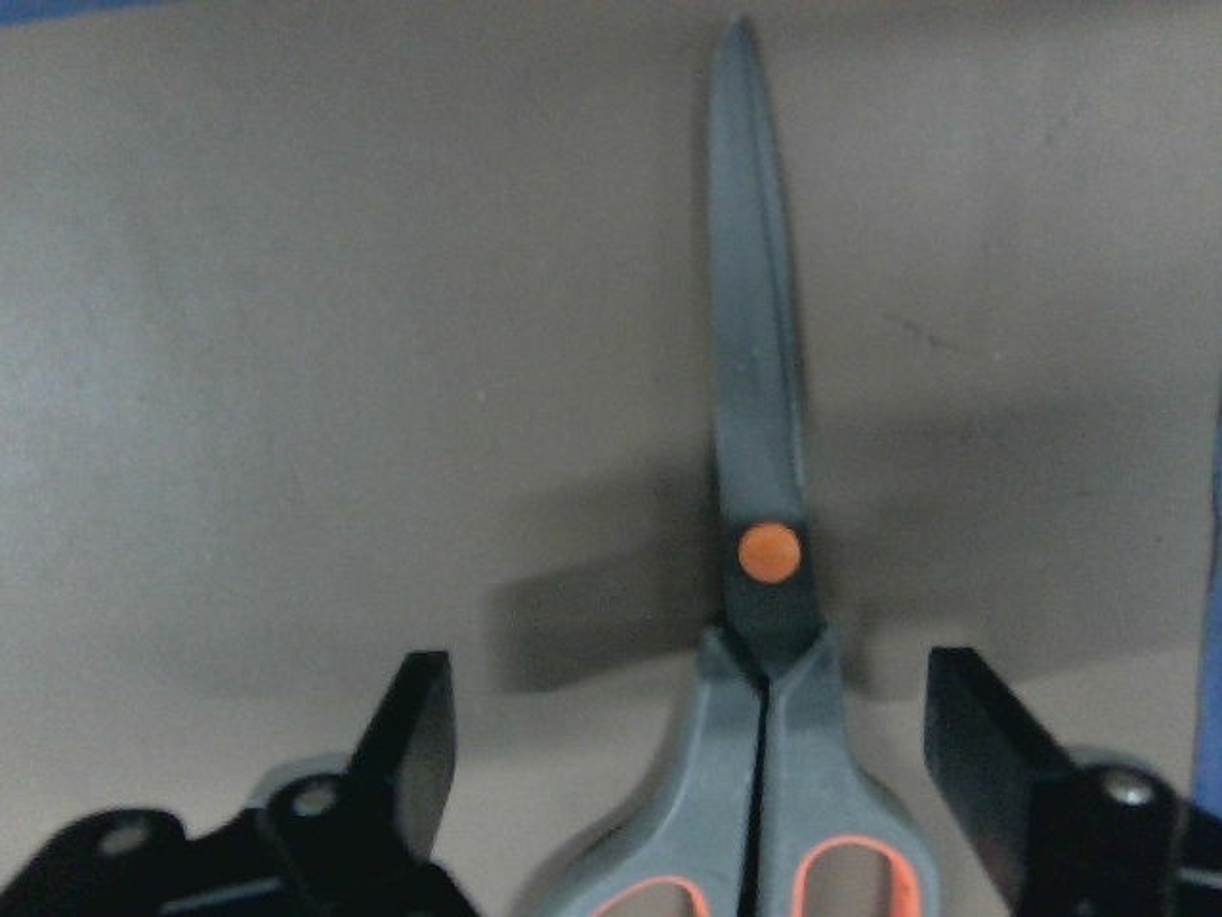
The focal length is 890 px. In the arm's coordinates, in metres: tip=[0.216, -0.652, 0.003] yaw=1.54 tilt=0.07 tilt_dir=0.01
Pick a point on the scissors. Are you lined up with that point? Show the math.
Scissors: pixel (766, 791)
Spot straight below the gripper: (690, 671)
Gap right in the picture ~ 0.014 m
Gap up in the picture ~ -0.023 m
Picture right, in the arm's axes = (cos(yaw), sin(yaw)) = (cos(1.54), sin(1.54)) = (0.031, 1.000)
Picture up, in the arm's axes = (-sin(yaw), cos(yaw)) = (-1.000, 0.031)
Move = gap right * picture right + gap up * picture up = 0.014 * (0.031, 1.000) + (-0.023) * (-1.000, 0.031) = (0.023, 0.013) m
Target = tip + move = (0.216, -0.652) + (0.023, 0.013) = (0.239, -0.639) m
Distance to move = sqrt(0.023**2 + 0.013**2) = 0.026 m
Lined up (within 0.02 m)? 0.026 >= 0.02, so no
